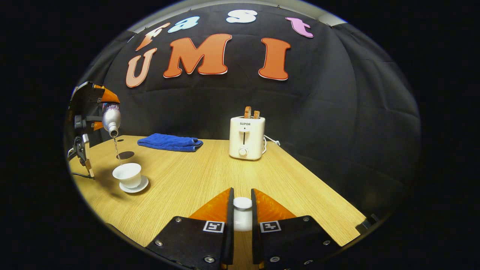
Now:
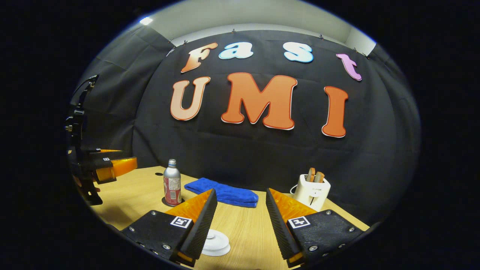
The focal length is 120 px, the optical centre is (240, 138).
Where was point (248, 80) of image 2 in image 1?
[187, 42]
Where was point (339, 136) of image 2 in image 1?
[280, 79]
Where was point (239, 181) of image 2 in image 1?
[186, 130]
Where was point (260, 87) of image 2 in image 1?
[197, 45]
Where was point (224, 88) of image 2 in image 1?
[166, 53]
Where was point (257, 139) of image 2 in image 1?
[194, 86]
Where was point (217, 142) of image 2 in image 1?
[162, 98]
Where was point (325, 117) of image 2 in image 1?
[262, 62]
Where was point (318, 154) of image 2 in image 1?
[258, 97]
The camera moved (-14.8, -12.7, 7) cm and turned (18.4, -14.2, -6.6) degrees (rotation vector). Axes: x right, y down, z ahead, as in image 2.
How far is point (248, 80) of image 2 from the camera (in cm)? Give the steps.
Same point in image 1: (187, 42)
Lens distortion: too large to triangulate
Estimated depth: about 57.2 cm
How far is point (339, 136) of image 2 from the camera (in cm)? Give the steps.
Same point in image 1: (280, 79)
Lens distortion: too large to triangulate
Estimated depth: about 47.3 cm
